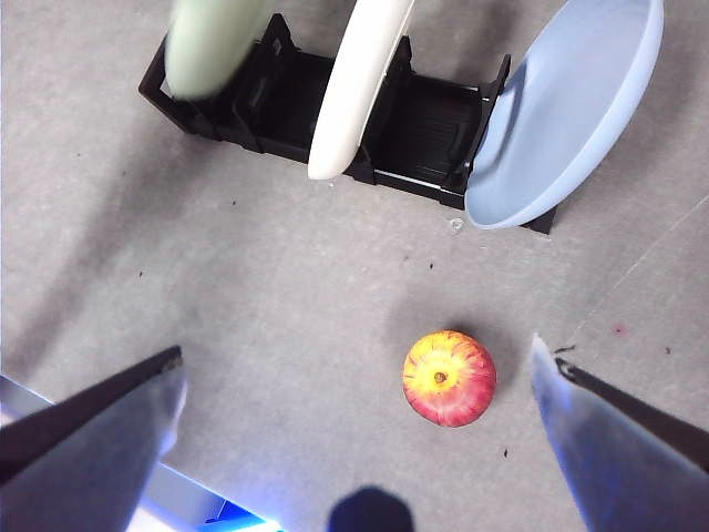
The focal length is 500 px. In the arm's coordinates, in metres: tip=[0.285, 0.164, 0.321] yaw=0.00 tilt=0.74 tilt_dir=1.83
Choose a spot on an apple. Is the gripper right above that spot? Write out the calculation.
Apple: pixel (449, 377)
Going straight down, the gripper lands at: (440, 415)
Offset right in the picture ≈ 0.011 m
Offset up in the picture ≈ 0.024 m
Picture right, in the arm's axes = (cos(yaw), sin(yaw)) = (cos(0.00), sin(0.00)) = (1.000, 0.000)
Picture up, in the arm's axes = (-sin(yaw), cos(yaw)) = (0.000, 1.000)
Move = offset right × picture right + offset up × picture up = 0.011 × (1.000, 0.000) + 0.024 × (0.000, 1.000) = (0.011, 0.024) m
Target = tip + move = (0.285, 0.164) + (0.011, 0.024) = (0.296, 0.188) m
Length of the move = √(0.011² + 0.024²) = 0.026 m
Lined up (within 0.02 m)? 0.026 ≥ 0.02, so no
